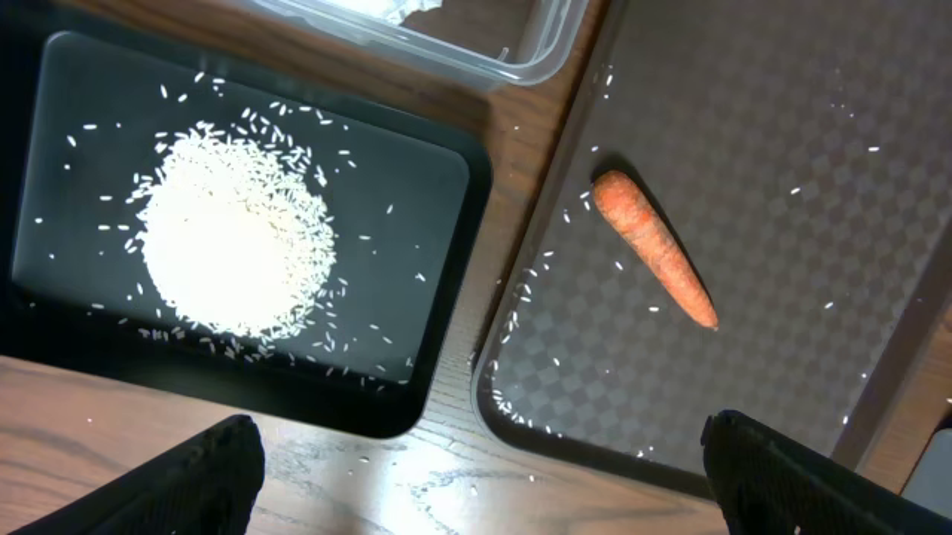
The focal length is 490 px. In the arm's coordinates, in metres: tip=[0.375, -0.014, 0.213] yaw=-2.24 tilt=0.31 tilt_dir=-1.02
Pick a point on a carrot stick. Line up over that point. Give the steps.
Carrot stick: pixel (629, 214)
Where the gripper would land: (440, 265)
Error right in the picture ≈ 0.112 m
Error up in the picture ≈ 0.034 m
Picture right, in the arm's axes = (cos(yaw), sin(yaw)) = (cos(-2.24), sin(-2.24)) = (-0.620, -0.784)
Picture up, in the arm's axes = (-sin(yaw), cos(yaw)) = (0.784, -0.620)
Move = error right × picture right + error up × picture up = 0.112 × (-0.620, -0.784) + 0.034 × (0.784, -0.620) = (-0.043, -0.109) m
New position = tip + move = (0.375, -0.014) + (-0.043, -0.109) = (0.332, -0.123) m
Length of the move = √((-0.043)² + (-0.109)²) = 0.117 m
Already lined up (within 0.02 m)? 0.117 ≥ 0.02, so no
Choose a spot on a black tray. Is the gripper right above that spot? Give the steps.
Black tray: pixel (84, 67)
Where the gripper would land: (440, 265)
Error right in the picture ≈ -0.200 m
Error up in the picture ≈ 0.114 m
Picture right, in the arm's axes = (cos(yaw), sin(yaw)) = (cos(-2.24), sin(-2.24)) = (-0.620, -0.784)
Picture up, in the arm's axes = (-sin(yaw), cos(yaw)) = (0.784, -0.620)
Move = error right × picture right + error up × picture up = -0.200 × (-0.620, -0.784) + 0.114 × (0.784, -0.620) = (0.213, 0.086) m
New position = tip + move = (0.375, -0.014) + (0.213, 0.086) = (0.588, 0.072) m
Length of the move = √(0.213² + 0.086²) = 0.230 m
Lined up (within 0.02 m)? 0.230 ≥ 0.02, so no
